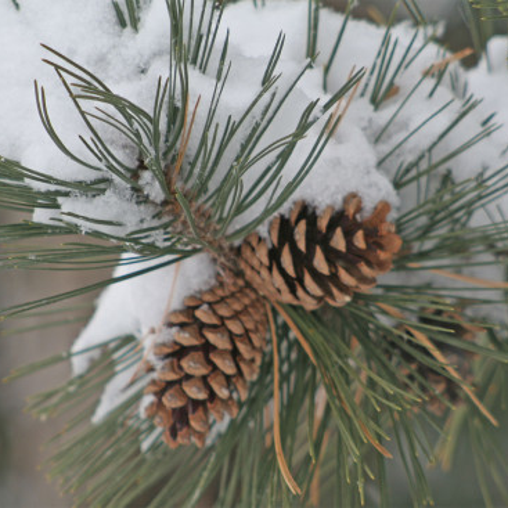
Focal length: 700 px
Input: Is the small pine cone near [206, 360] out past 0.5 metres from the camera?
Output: no
